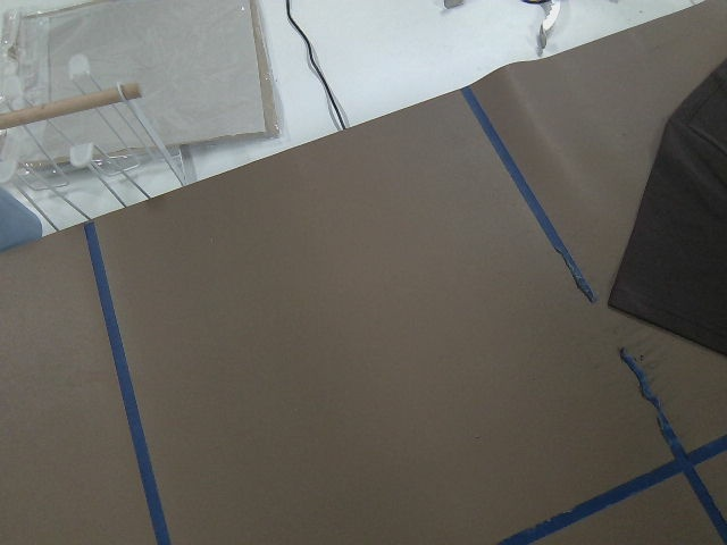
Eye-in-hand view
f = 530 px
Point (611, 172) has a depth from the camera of 51.5 centimetres.
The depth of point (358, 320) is 47.0 centimetres.
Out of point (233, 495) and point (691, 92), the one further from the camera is point (691, 92).
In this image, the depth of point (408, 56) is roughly 70.0 centimetres.
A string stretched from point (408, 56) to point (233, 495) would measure 56.7 centimetres.
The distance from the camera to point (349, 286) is 48.1 centimetres.
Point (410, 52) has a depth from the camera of 70.3 centimetres.
